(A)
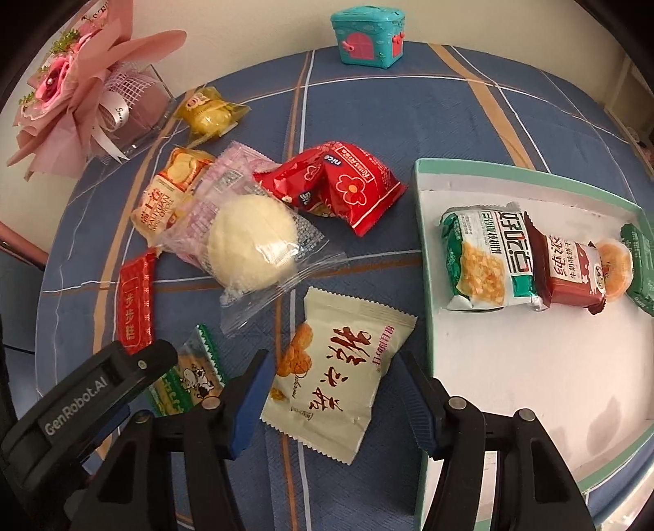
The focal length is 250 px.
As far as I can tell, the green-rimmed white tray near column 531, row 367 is 12 centimetres from the camera.
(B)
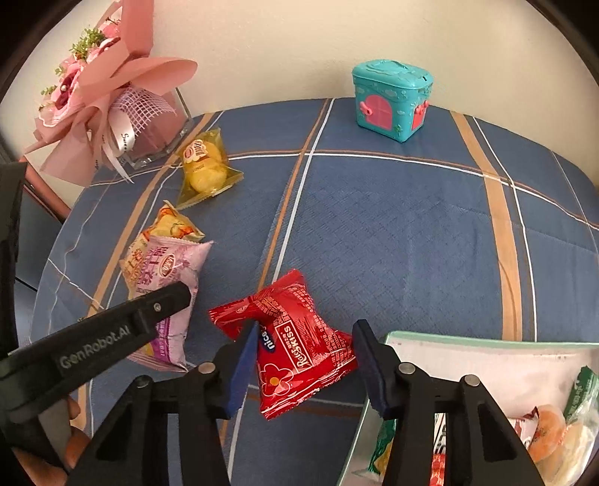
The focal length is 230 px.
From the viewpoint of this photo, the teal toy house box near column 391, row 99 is 18 centimetres away.
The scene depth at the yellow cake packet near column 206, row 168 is 20 centimetres.
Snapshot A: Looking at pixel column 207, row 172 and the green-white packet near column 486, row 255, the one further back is pixel column 207, row 172.
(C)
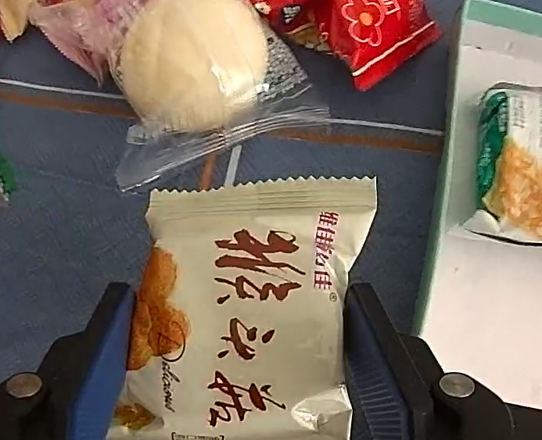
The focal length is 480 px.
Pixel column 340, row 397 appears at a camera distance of 11 centimetres.
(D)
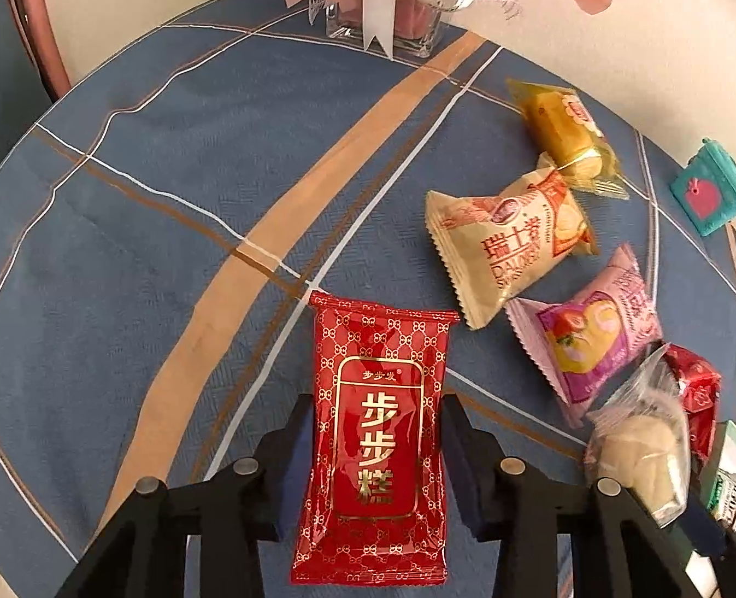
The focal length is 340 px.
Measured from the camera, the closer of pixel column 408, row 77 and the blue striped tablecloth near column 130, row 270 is the blue striped tablecloth near column 130, row 270.
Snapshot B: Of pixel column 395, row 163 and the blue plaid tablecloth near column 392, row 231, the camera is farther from pixel column 395, row 163.
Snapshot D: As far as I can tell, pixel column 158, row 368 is 13 centimetres from the camera.
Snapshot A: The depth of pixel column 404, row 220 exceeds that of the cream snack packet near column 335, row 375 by 4 centimetres.
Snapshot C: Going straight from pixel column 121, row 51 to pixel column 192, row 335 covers 11 centimetres.
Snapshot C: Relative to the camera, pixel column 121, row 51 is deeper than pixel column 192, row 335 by 6 centimetres.
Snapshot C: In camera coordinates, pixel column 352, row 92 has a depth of 20 centimetres.
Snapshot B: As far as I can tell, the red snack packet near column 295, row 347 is 10 centimetres from the camera.
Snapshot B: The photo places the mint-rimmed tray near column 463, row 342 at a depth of 11 centimetres.
